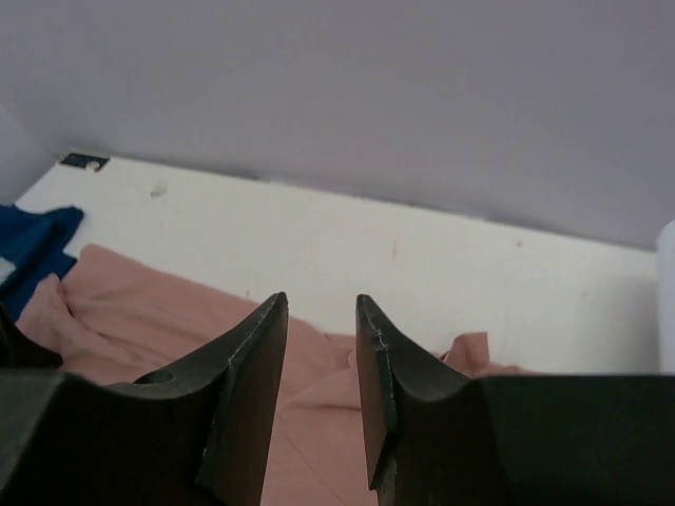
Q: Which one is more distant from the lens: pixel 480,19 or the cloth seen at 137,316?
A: the cloth seen at 137,316
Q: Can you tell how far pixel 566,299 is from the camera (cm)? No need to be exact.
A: 40cm
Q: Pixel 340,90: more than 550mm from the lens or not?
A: no
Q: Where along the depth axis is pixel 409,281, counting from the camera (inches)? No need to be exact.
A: 18in
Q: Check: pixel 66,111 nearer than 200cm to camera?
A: yes
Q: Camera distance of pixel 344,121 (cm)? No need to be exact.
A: 45cm
